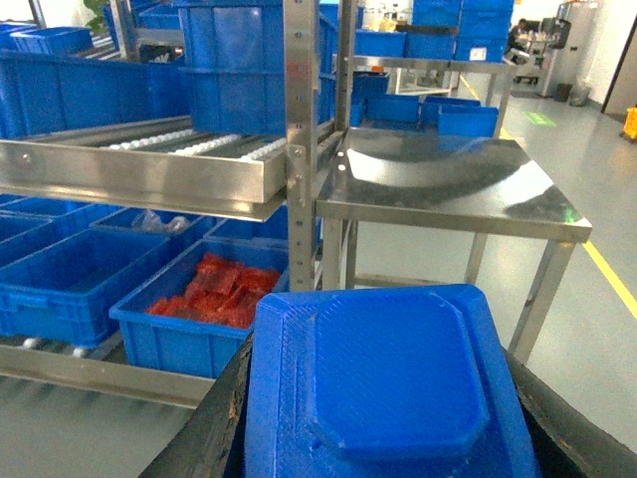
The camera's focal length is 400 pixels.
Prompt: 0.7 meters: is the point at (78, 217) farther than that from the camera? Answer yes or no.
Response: yes

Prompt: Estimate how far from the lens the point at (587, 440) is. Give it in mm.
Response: 62 millimeters

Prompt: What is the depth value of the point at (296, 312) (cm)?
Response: 7.4 centimeters

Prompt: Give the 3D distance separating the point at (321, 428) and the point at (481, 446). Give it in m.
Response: 0.025 meters

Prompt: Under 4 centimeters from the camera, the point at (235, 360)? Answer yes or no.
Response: no

